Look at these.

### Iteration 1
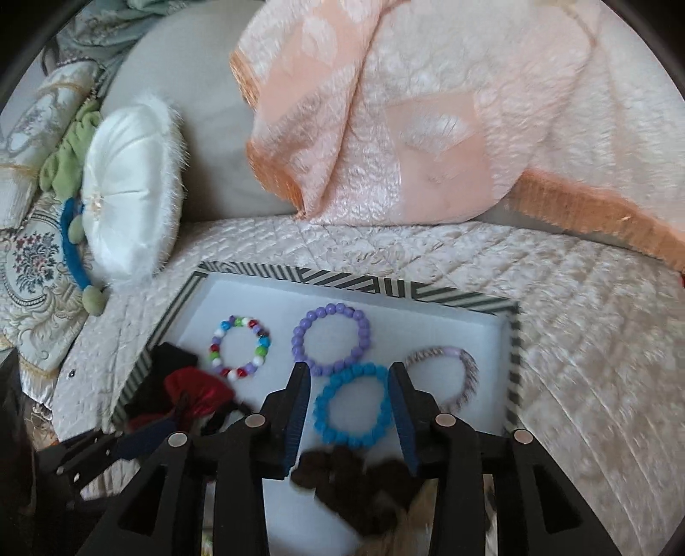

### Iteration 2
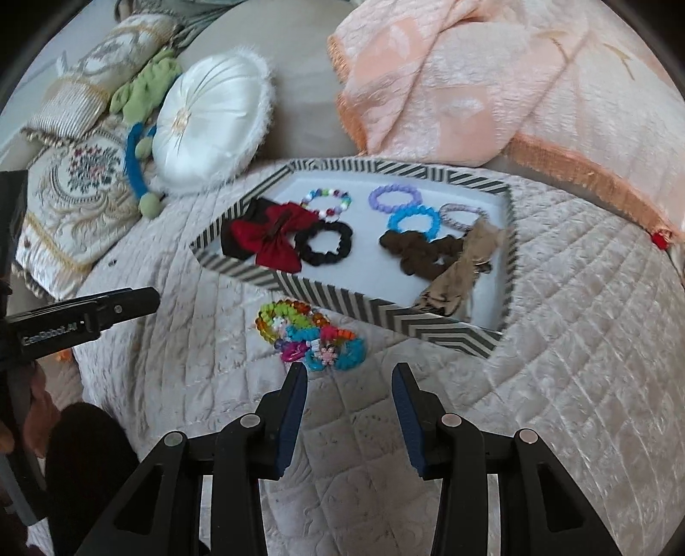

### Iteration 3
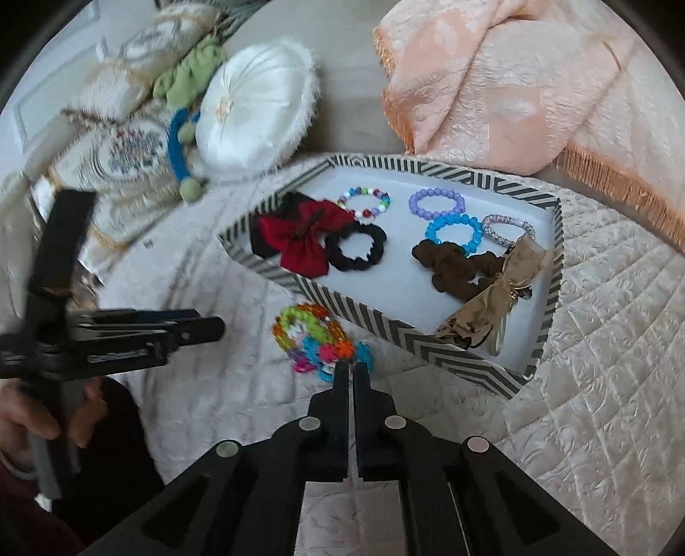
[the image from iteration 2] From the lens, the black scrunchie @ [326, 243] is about 27.7 centimetres away.
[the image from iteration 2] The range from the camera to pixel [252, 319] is 22.8 centimetres.
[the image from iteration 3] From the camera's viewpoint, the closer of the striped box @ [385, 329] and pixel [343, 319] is the striped box @ [385, 329].
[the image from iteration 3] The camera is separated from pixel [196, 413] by 17.7 centimetres.
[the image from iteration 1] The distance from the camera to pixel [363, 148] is 25.5 centimetres.
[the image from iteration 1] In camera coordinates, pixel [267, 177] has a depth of 29.6 centimetres.
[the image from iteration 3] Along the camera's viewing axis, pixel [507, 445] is 11.9 centimetres out.
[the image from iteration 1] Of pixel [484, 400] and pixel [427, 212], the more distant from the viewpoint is pixel [427, 212].
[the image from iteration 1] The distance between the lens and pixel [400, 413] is 9.2 centimetres.
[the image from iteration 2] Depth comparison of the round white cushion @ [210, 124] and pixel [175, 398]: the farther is the round white cushion @ [210, 124].
